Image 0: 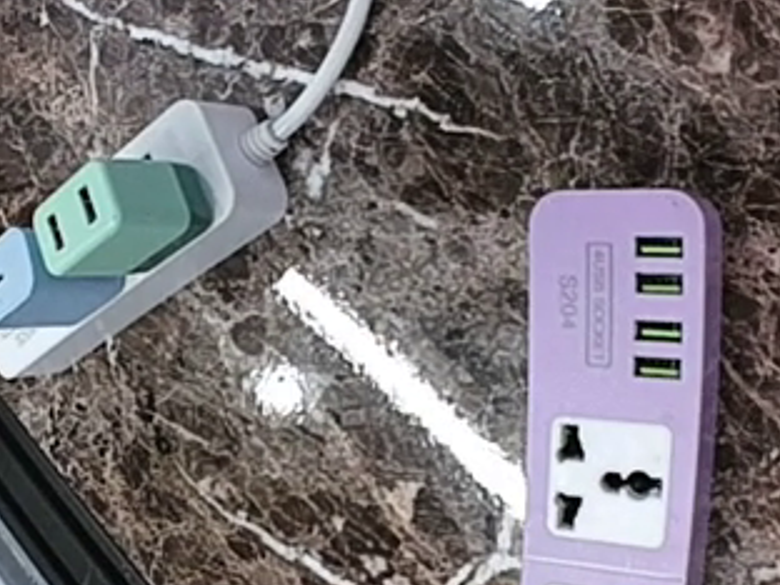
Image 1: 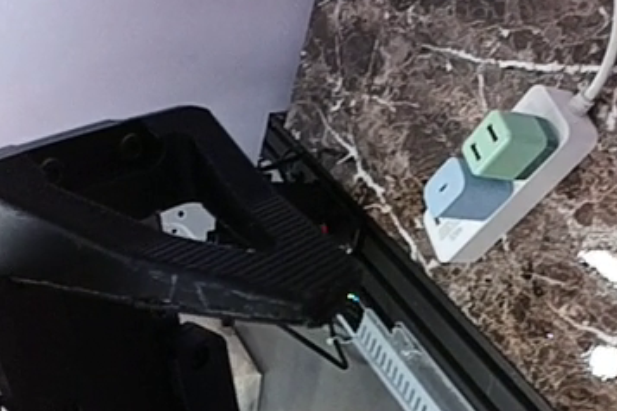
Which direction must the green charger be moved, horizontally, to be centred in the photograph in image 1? left
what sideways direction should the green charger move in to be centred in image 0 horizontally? right
